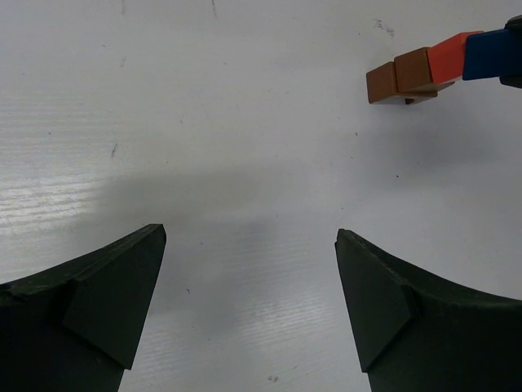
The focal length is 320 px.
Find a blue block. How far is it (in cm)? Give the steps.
Pixel: (493, 52)
Edge pixels: (492, 31), (492, 77)
Apparent span = 77 - 31 = 46 px
True span: about 2.9 cm
Distance = focal length * true span / apparent span = 320 * 2.9 / 46 = 20.2 cm
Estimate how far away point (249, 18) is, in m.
0.25
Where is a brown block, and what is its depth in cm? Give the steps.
Pixel: (412, 65)
Edge pixels: (413, 50), (427, 91)
Apparent span = sqrt((427 - 413)^2 + (91 - 50)^2) = 43 px
True span: about 3.8 cm
Distance = focal length * true span / apparent span = 320 * 3.8 / 43 = 28.3 cm
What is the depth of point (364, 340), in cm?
10.8
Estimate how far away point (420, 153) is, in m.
0.33
